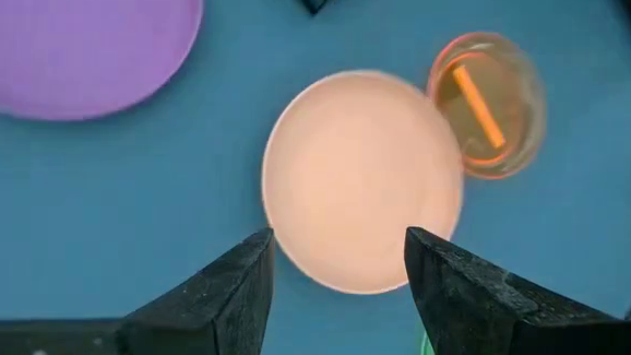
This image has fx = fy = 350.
How far into the scene is the point at (443, 215), counting from the camera in centimeters? Roughly is fine. Reply in plain English.

The point at (443, 215) appears at a camera distance of 35 centimeters.

the point at (580, 3) or the point at (185, 106) nearer to camera
Reply in plain English.

Of the point at (580, 3) and the point at (185, 106), the lower depth value goes to the point at (185, 106).

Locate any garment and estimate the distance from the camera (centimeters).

I'd need a view that shows the garment, and this one doesn't.

Locate a pink plate and estimate the distance from the camera (centimeters).

(359, 187), 33 centimeters

